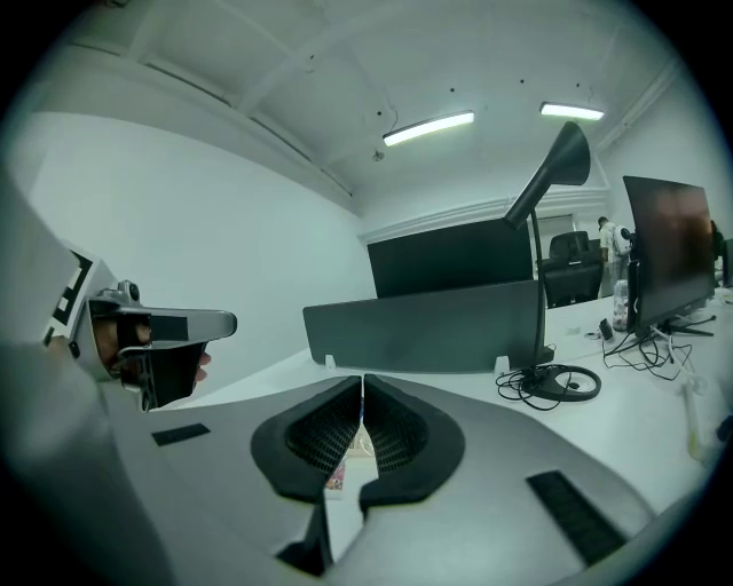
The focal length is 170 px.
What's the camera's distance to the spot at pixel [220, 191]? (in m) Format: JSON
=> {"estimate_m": 1.10}
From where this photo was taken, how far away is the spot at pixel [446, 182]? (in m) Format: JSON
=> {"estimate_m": 2.68}
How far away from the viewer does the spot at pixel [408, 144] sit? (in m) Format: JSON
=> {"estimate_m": 2.40}
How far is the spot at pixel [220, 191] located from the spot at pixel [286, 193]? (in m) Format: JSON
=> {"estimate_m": 0.83}
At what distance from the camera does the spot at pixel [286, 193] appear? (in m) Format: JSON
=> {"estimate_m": 1.81}
